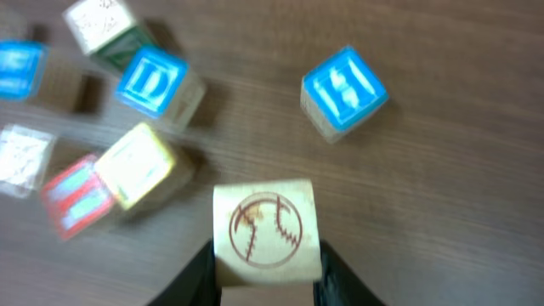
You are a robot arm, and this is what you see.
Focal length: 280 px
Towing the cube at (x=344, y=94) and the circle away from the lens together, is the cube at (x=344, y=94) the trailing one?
no
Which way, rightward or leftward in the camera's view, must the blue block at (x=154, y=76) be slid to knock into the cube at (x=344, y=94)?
rightward
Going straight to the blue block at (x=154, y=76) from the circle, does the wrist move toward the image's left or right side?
left
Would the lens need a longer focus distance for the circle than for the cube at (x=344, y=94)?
no
